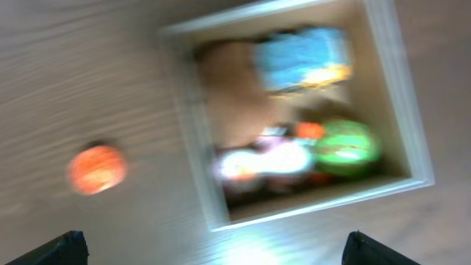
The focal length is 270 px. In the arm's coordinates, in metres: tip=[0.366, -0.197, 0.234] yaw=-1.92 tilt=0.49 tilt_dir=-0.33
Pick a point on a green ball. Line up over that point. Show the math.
Green ball: pixel (348, 148)
Going straight down, the gripper lands at: (210, 191)
Gap right in the image ≈ 0.138 m
Gap up in the image ≈ 0.042 m
Image right, in the arm's axes = (cos(yaw), sin(yaw)) = (cos(-1.92), sin(-1.92)) = (-0.342, -0.940)
Image up, in the arm's axes = (-sin(yaw), cos(yaw)) = (0.940, -0.342)
Move = gap right · image right + gap up · image up = 0.138 · (-0.342, -0.940) + 0.042 · (0.940, -0.342) = (-0.008, -0.144) m
Target = tip + move = (0.366, -0.197) + (-0.008, -0.144) = (0.358, -0.341) m
Length of the move = √((-0.008)² + (-0.144)²) = 0.144 m
Lined up before the move (within 0.02 m)? 0.144 ≥ 0.02, so no
